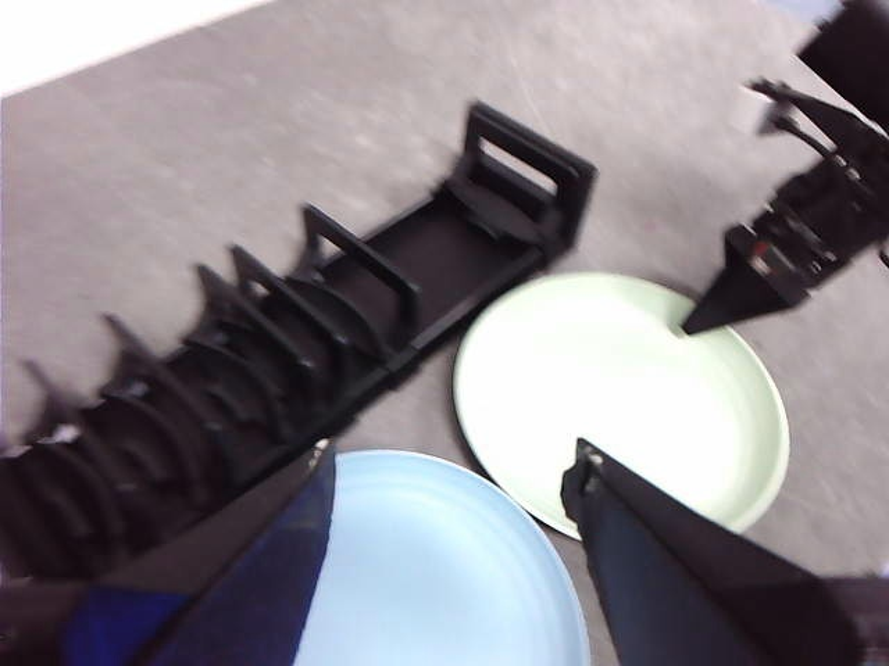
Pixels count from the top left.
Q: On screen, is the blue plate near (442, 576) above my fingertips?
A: nope
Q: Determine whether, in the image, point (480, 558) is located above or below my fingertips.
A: below
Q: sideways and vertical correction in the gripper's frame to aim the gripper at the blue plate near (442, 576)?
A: left by 0.3 inches and down by 6.6 inches
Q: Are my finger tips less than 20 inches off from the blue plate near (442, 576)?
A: yep
